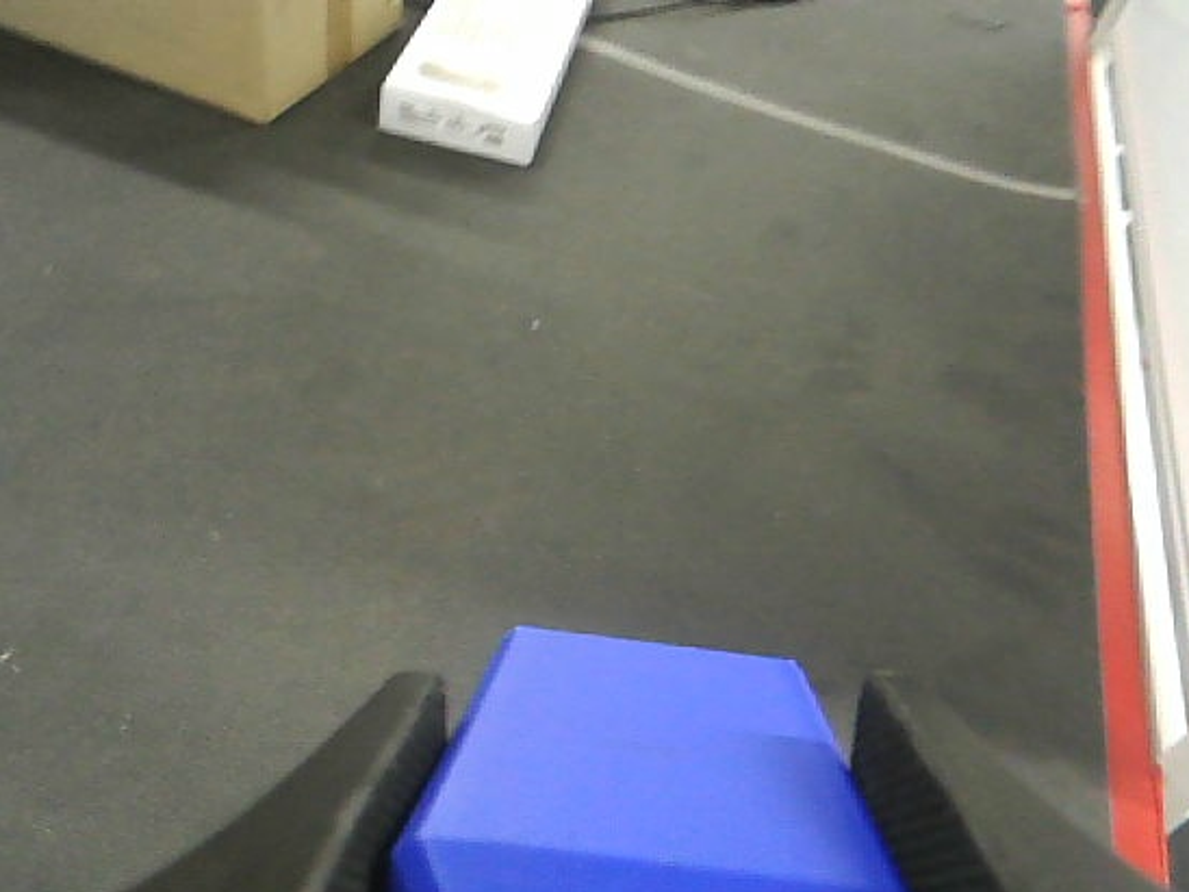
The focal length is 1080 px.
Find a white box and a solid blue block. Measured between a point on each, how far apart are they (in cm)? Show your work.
White box: pixel (471, 85), depth ≈ 101.5 cm
Solid blue block: pixel (641, 856), depth ≈ 9.0 cm
Difference in the image plane ≈ 44.2 cm
Depth difference = 101.5 - 9.0 = 92.5 cm
Total distance = √(difference in the image plane² + depth difference²) = √(44.2² + 92.5²) = 102.5 cm
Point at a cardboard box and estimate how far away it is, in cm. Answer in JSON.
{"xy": [246, 55], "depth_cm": 89.1}
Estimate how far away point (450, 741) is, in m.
0.113
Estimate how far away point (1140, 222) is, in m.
1.088
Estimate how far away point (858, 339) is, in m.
0.939
